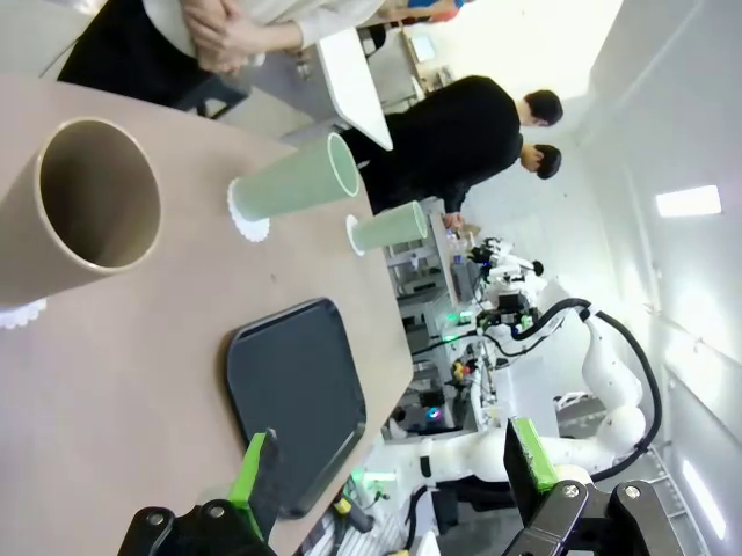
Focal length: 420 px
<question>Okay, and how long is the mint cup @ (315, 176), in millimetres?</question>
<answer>177</answer>
